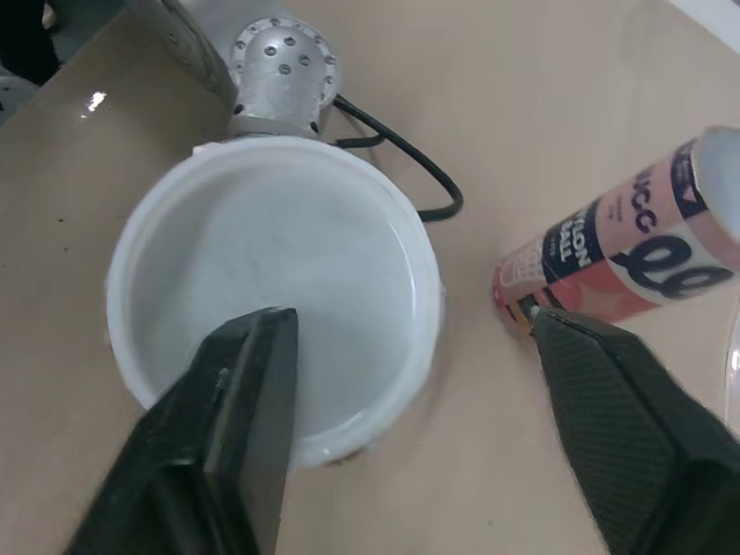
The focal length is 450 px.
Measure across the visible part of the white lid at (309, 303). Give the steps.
Real size ≈ 6.8 cm
Endpoints: (122, 234), (434, 350)
Size in pixels = √((434 - 122)² + (350 - 234)²) = 333 px
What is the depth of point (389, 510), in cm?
22.8
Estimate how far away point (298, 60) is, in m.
0.218
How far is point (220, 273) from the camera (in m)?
0.103
